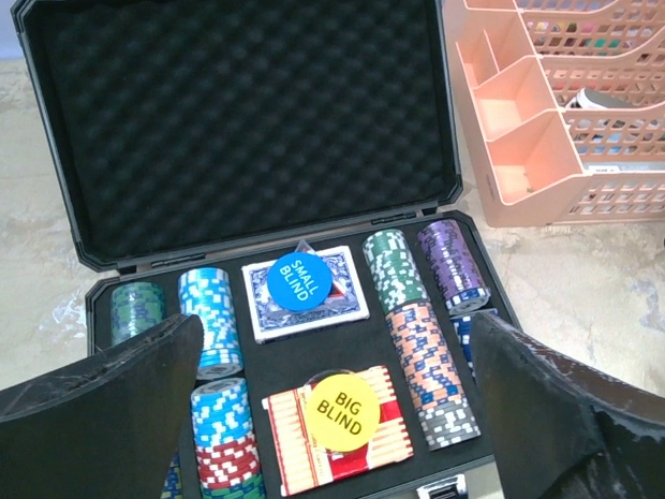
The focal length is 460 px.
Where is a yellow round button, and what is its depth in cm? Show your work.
Position in the image: (343, 405)
Endpoints: (342, 373), (342, 451)
Size in pixels = 451 − 373 = 78 px
Real size ≈ 4.9 cm
Depth = focal length × real size ÷ size in pixels = 460 × 4.9 ÷ 78 = 28.9 cm
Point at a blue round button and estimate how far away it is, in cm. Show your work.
Position in the image: (299, 276)
Endpoints: (267, 281), (331, 281)
Size in pixels = 331 − 267 = 64 px
Real size ≈ 4.9 cm
Depth = focal length × real size ÷ size in pixels = 460 × 4.9 ÷ 64 = 35.2 cm
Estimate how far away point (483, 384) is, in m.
0.136
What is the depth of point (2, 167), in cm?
46.7
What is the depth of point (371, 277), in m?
0.386
